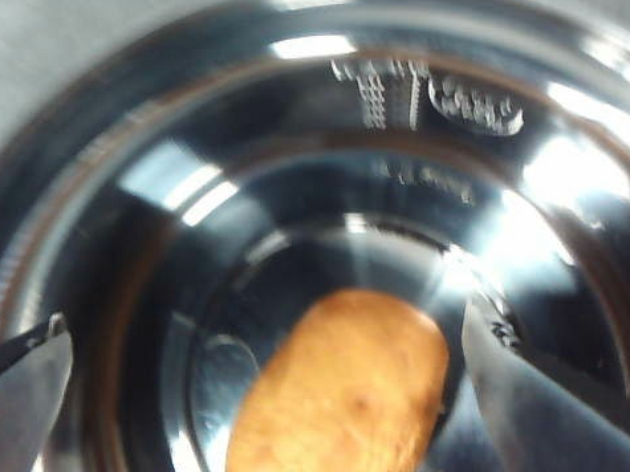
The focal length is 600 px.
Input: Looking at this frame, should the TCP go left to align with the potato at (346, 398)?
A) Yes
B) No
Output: B
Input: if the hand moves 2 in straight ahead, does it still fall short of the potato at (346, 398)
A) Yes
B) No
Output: B
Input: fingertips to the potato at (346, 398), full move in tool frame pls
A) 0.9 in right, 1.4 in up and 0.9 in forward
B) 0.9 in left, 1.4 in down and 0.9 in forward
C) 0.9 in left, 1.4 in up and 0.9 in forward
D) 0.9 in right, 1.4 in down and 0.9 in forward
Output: D
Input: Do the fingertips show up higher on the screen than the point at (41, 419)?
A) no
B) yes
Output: B
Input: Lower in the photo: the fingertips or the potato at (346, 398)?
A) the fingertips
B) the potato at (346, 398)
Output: B
